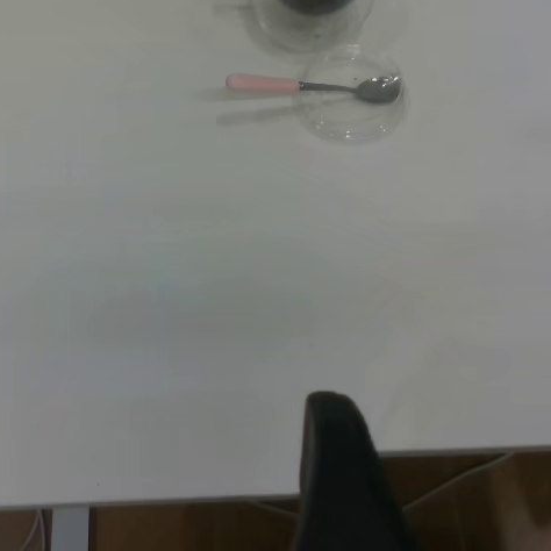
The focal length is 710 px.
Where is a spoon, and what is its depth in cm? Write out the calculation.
Pixel: (384, 88)
Edges: (228, 88), (400, 89)
Size in pixels = sqrt((400 - 228)^2 + (89 - 88)^2) = 172 px
Real size ≈ 13.7 cm
Depth = focal length * real size / size in pixels = 710 * 13.7 / 172 = 56.6 cm
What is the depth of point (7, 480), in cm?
45.1
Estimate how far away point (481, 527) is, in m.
1.118
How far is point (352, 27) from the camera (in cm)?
59.7
